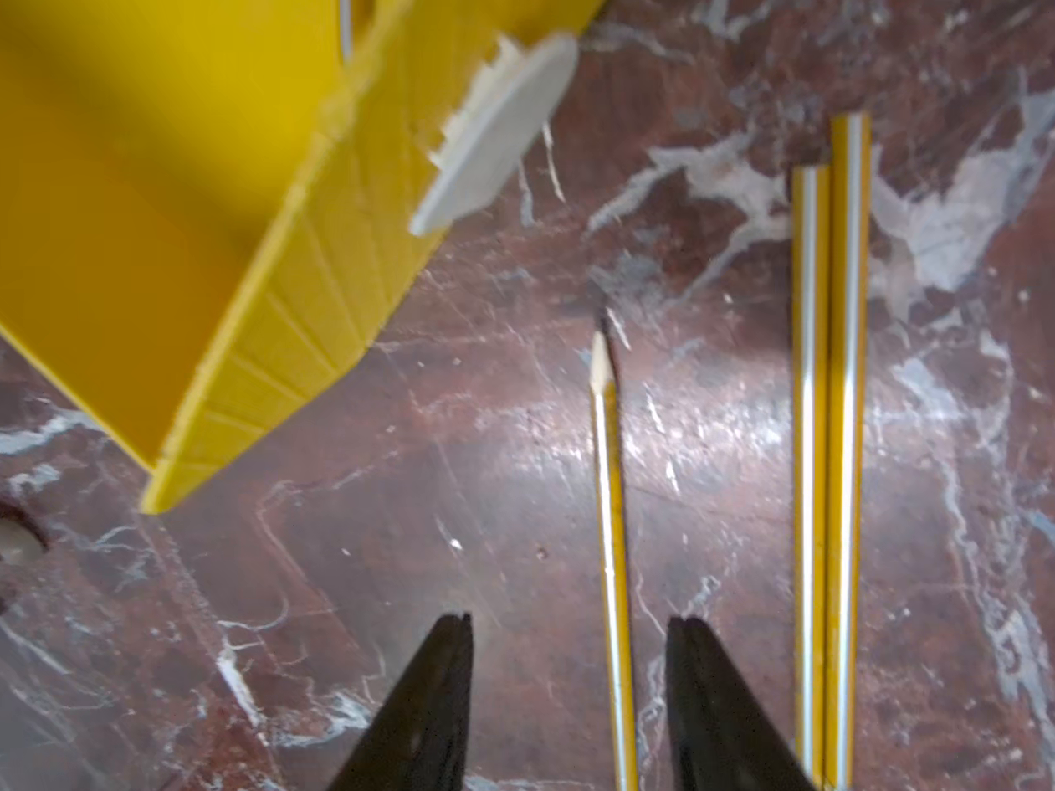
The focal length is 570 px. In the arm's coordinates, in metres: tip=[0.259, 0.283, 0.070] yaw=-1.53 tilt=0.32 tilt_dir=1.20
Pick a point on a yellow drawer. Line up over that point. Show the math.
Yellow drawer: pixel (304, 296)
Spot straight below the gripper: (640, 440)
Gap right in the picture ≈ -0.051 m
Gap up in the picture ≈ 0.049 m
Picture right, in the arm's axes = (cos(yaw), sin(yaw)) = (cos(-1.53), sin(-1.53)) = (0.041, -0.999)
Picture up, in the arm's axes = (-sin(yaw), cos(yaw)) = (0.999, 0.041)
Move = gap right * picture right + gap up * picture up = -0.051 * (0.041, -0.999) + 0.049 * (0.999, 0.041) = (0.047, 0.053) m
New position = tip + move = (0.259, 0.283) + (0.047, 0.053) = (0.306, 0.336) m
Length of the move = sqrt(0.047^2 + 0.053^2) = 0.071 m
Already lined up (within 0.02 m)? 0.071 >= 0.02, so no
